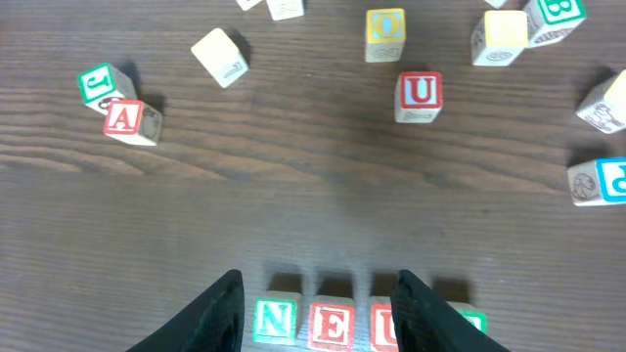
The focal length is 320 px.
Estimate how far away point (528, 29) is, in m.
0.25
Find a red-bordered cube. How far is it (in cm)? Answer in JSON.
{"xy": [133, 121], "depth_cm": 25.6}
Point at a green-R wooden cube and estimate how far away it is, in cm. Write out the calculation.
Location: (279, 306)
Endpoints: (254, 315), (300, 319)
Size in the image = √((300 − 254)² + (319 − 315)²) = 46 px
True size ≈ 3.2 cm
Depth = focal length × true size / size in the image = 320 × 3.2 / 46 = 22.3 cm
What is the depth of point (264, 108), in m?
0.28
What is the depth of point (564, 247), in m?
0.23
